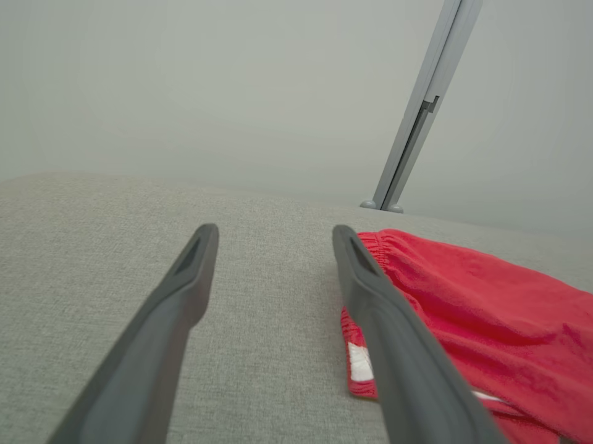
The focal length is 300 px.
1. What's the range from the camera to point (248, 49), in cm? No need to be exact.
58 centimetres.
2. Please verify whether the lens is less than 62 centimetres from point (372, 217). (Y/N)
Y.
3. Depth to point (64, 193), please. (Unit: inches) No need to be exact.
14 inches.
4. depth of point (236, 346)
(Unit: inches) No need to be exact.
8 inches.
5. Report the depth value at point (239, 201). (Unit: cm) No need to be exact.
40 centimetres.
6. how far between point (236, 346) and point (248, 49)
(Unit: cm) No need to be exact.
56 centimetres.
